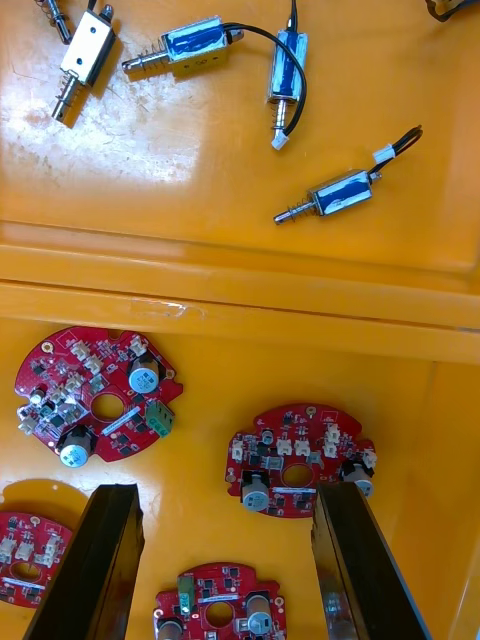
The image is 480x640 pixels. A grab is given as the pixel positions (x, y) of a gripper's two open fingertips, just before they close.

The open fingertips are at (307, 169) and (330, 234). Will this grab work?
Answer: Yes

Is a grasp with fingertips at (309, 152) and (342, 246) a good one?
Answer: Yes

